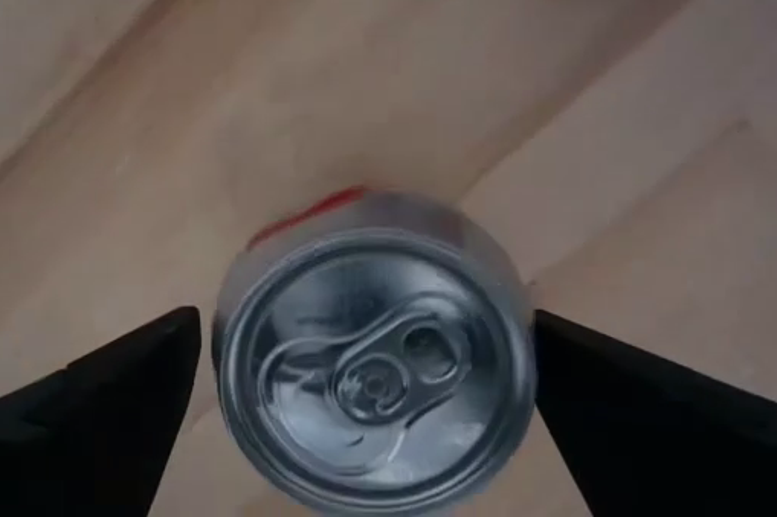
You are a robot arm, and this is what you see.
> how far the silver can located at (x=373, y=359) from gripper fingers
2.0 centimetres
